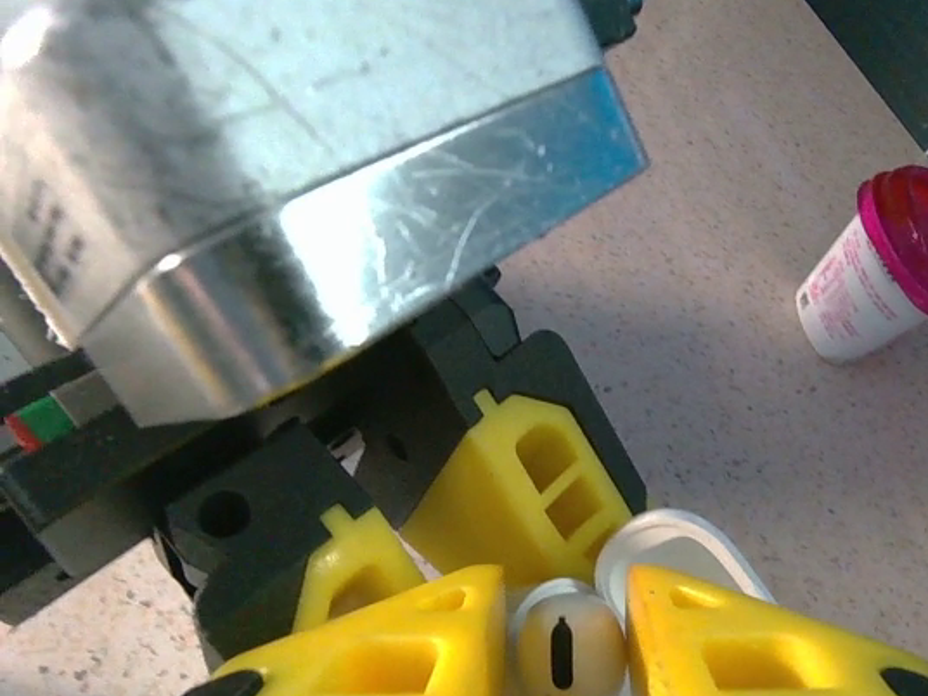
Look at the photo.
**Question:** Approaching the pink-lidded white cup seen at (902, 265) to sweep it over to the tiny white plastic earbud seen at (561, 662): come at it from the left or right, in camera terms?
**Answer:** Right

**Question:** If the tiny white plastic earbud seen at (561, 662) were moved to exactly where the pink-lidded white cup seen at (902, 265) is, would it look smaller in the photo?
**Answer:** Yes

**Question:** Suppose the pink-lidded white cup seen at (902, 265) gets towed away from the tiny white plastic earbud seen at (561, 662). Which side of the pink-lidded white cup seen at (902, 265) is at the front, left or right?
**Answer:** Right

